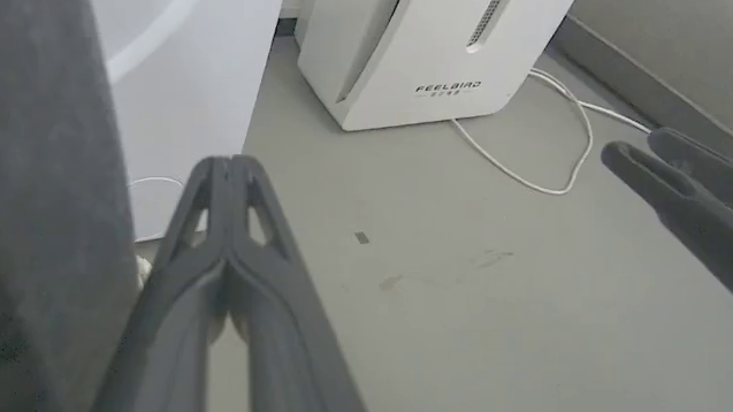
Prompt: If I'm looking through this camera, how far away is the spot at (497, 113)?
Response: 1211 mm.

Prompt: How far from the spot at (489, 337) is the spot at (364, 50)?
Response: 460 mm.

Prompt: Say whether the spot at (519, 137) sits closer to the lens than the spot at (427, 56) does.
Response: No.

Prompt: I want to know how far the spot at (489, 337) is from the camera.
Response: 803 mm.

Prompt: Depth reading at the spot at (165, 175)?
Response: 598 mm.

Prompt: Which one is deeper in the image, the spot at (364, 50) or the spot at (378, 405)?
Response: The spot at (364, 50).

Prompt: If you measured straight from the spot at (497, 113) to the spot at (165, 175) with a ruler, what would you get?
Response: 796 mm.

